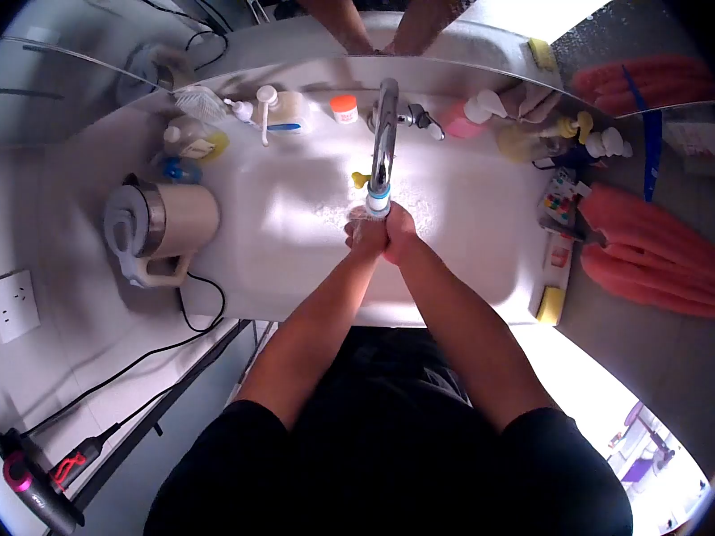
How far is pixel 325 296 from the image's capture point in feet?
1.32

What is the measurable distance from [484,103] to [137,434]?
87.4cm

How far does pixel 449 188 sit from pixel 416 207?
0.331 ft

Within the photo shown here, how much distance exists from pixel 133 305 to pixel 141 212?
8.91 inches

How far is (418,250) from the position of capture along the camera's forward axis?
1.522ft

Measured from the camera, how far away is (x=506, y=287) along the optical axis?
0.59 m

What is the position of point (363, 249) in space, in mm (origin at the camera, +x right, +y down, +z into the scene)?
(11, -33, 482)

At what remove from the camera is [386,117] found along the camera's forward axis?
281 millimetres

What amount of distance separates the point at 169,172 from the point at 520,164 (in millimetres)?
747

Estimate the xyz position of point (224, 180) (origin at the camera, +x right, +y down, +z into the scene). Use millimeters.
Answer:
(-297, -200, 545)

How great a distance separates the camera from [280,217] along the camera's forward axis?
0.67 m

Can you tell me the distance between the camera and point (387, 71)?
0.39 meters

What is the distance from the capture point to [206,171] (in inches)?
20.83

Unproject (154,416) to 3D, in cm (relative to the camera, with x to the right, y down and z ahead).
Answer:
(-45.1, 32.9, 41.9)

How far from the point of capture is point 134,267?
33.3cm

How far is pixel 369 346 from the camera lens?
53.4 centimetres
